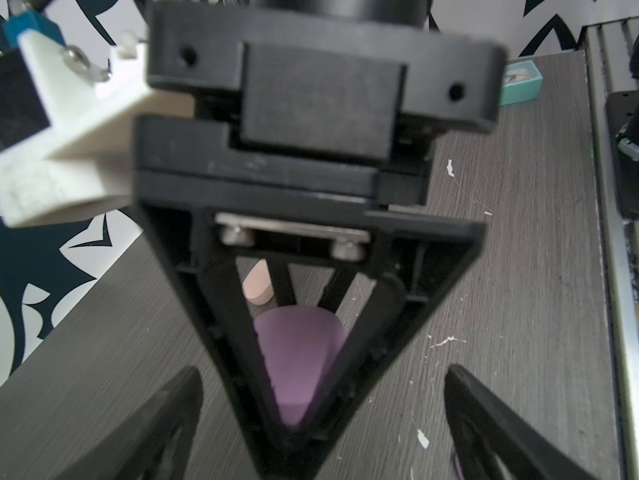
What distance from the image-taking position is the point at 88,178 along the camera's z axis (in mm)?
83

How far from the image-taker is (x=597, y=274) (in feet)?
0.812

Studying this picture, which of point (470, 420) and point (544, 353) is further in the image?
point (544, 353)

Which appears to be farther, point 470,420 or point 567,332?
point 567,332

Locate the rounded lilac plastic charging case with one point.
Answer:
[296,357]

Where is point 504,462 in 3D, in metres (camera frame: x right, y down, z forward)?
(0.044, 0.050, 0.066)

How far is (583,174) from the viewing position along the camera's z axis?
30.7 cm

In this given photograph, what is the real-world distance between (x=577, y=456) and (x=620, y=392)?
0.187 feet

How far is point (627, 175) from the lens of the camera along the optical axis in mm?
281

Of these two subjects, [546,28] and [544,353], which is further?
[546,28]

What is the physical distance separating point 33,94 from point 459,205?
1.217 feet

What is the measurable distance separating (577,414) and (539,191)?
0.220 meters

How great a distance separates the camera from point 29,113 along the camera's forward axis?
2.99 inches

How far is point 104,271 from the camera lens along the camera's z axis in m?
0.557

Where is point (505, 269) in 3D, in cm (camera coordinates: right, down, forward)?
(19.1, 2.8, 27.7)

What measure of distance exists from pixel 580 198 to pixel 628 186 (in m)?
0.039

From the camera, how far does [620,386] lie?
20.3 cm

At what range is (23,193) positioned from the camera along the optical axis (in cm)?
7.9
